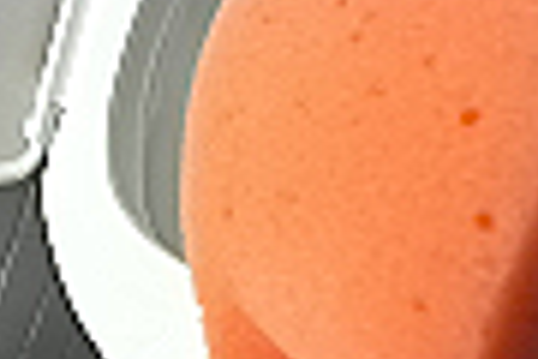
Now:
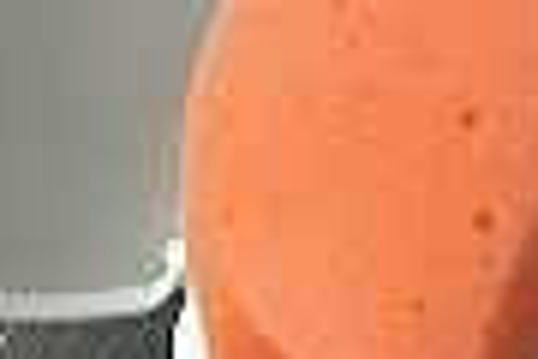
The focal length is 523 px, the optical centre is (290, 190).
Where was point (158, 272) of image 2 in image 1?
[22, 147]
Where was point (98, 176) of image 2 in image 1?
out of view
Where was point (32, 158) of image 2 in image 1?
out of view
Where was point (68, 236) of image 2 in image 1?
out of view
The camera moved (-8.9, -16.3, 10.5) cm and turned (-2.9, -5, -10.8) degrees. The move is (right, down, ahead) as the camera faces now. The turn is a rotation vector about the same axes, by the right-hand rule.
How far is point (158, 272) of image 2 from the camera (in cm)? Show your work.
In image 1: (22, 147)
Lens distortion: small
Without the rotation = (22, 147) rotated by (2.9, 5, 10.8) degrees = (90, 79)
Disparity in y = 79 - 272 = -193 px
Pixels from centre = 79 - 190 = -111 px
Depth = (focal length * move down - pixels from centre * move ahead) / disparity = (523 * (-16.3) - (-111) * 10.5) / (-193) = (-8524.9 - (-1165.5)) / (-193) = -7359.4 / (-193) = 38.1 cm
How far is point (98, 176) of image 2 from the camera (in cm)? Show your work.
In image 1: out of view, so can't triangulate
Depth by eye: about 35.2 cm
